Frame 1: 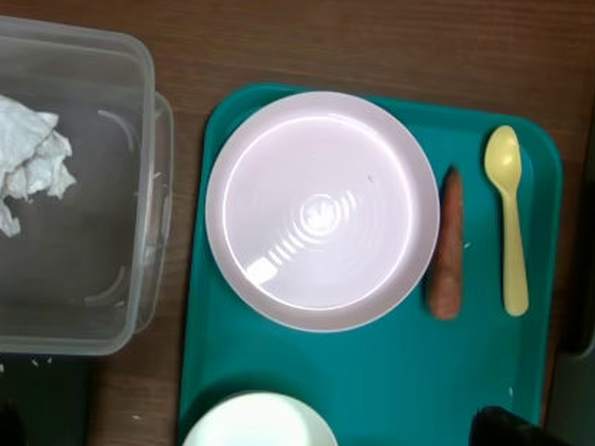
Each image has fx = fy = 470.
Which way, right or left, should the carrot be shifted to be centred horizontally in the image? Left.
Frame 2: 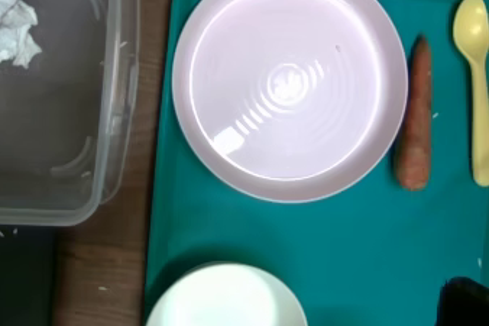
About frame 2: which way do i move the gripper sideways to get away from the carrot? Left.
